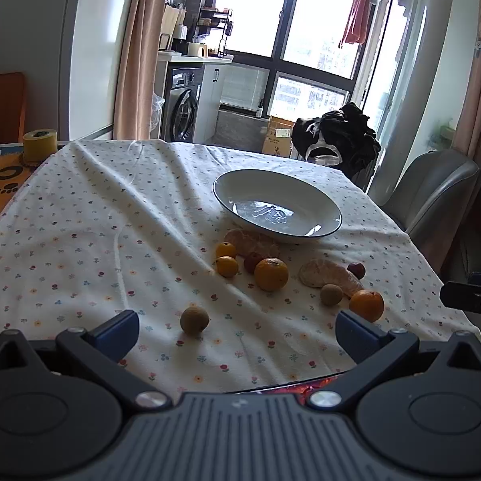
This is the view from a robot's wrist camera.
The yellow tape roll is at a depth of 49.6 centimetres.
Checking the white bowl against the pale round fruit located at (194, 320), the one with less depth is the pale round fruit.
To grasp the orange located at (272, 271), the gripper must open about 3.9 centimetres.
